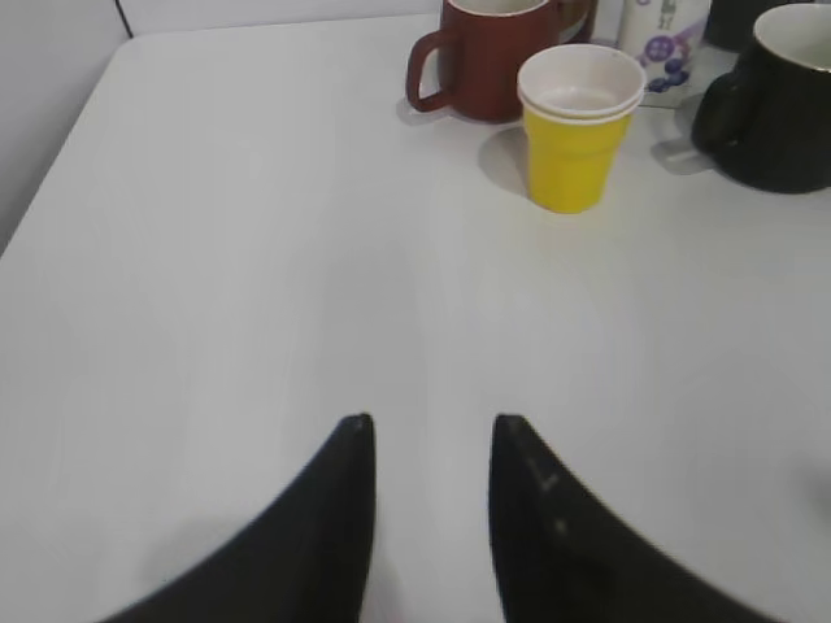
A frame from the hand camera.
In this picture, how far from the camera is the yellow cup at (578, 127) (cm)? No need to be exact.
around 36 centimeters
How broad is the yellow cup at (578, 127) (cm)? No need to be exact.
around 6 centimeters
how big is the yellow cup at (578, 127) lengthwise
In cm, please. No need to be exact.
around 10 centimeters
